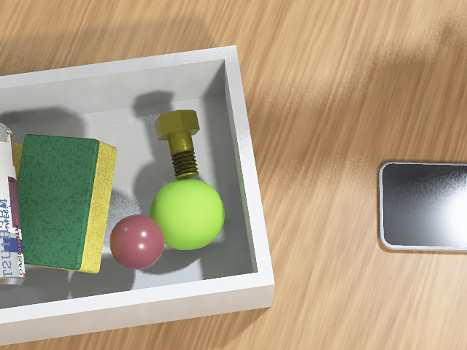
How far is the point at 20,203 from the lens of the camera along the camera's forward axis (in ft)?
2.782

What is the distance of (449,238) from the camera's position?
0.900m

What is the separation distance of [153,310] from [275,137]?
0.635 feet

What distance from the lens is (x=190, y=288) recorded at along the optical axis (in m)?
0.818

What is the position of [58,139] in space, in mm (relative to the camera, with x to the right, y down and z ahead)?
(-135, -27, 845)

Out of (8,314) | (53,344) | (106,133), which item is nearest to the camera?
(8,314)

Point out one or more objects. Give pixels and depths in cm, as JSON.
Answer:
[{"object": "bolt", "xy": [179, 140], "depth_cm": 86.8}]

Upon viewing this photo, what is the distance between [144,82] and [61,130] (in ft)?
0.298

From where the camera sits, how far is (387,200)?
0.911 meters

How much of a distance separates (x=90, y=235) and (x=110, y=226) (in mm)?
76

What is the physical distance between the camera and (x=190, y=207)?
2.796 feet

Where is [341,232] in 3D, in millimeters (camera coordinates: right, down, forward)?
(89, 47, 910)

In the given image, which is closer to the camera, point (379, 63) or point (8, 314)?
point (8, 314)

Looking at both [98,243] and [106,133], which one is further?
[106,133]

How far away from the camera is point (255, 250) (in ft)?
2.715

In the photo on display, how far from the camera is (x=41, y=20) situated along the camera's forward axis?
0.977m

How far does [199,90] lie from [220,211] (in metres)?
0.120

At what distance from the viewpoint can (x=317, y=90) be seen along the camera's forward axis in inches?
37.53
